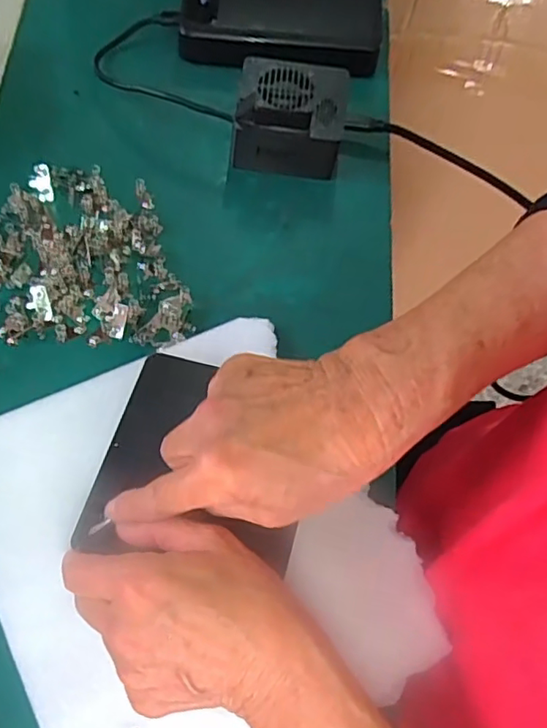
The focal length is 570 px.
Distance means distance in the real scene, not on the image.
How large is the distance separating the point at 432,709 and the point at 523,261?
0.230m

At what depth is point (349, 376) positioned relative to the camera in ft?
0.859

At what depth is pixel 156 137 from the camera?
0.471 m

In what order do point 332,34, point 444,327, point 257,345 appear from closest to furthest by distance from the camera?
point 444,327
point 257,345
point 332,34

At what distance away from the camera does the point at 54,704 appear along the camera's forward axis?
0.799ft

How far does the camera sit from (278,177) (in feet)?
1.532

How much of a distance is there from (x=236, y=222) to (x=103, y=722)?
33.4 centimetres

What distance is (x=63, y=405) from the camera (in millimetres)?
330

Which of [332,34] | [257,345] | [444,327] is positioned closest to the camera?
[444,327]

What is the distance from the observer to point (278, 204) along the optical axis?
45.1 cm

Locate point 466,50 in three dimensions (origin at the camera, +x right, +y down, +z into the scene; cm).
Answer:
(23.4, -38.5, 89.8)

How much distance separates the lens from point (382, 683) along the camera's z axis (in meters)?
0.279

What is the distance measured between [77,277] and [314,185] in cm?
18.9

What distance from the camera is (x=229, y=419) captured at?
24.8 centimetres

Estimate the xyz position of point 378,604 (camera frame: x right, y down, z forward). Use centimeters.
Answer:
(5.6, 13.5, 30.6)

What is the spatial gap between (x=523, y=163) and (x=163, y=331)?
785mm

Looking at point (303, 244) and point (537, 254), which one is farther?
point (303, 244)

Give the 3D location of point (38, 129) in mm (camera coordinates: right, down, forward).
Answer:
(-178, -165, 448)

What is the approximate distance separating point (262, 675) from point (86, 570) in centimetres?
9.2

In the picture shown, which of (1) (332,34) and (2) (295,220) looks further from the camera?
(1) (332,34)

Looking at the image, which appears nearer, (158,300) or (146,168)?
(158,300)

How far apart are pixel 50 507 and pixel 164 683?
0.121 metres

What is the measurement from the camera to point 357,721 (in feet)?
0.733
